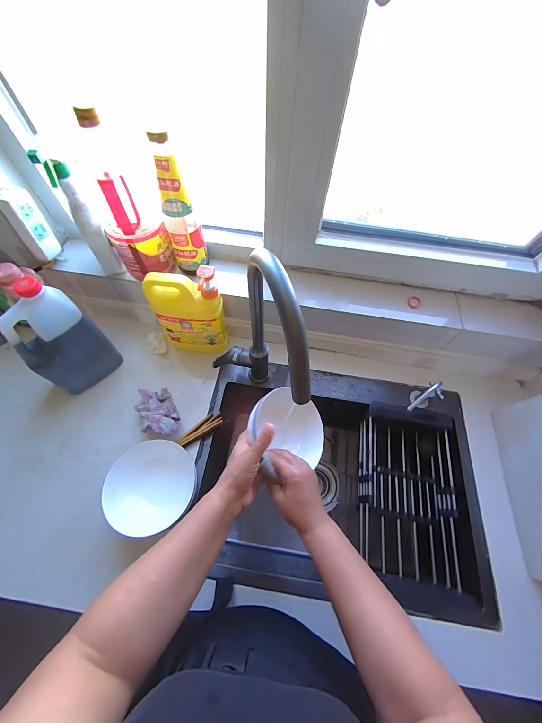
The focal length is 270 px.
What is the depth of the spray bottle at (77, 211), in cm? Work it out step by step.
Edge pixels: (36, 149), (119, 274)
Real size ≈ 28.0 cm
Size in pixels = √((119 − 36)² + (274 − 149)²) = 150 px
Depth = focal length × real size ÷ size in pixels = 270 × 28.0 ÷ 150 = 50.4 cm
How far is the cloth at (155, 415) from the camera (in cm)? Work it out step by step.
Edge pixels: (164, 387), (163, 437)
Real size ≈ 10.5 cm
Size in pixels = √((164 − 163)² + (437 − 387)²) = 50 px
Depth = focal length × real size ÷ size in pixels = 270 × 10.5 ÷ 50 = 56.7 cm
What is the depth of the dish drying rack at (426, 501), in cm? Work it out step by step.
Edge pixels: (418, 410), (422, 587)
Real size ≈ 38.7 cm
Size in pixels = √((422 − 418)² + (587 − 410)²) = 177 px
Depth = focal length × real size ÷ size in pixels = 270 × 38.7 ÷ 177 = 59.0 cm
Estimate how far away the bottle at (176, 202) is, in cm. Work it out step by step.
Edge pixels: (150, 130), (195, 274)
Real size ≈ 29.0 cm
Size in pixels = √((195 − 150)² + (274 − 130)²) = 151 px
Depth = focal length × real size ÷ size in pixels = 270 × 29.0 ÷ 151 = 51.9 cm
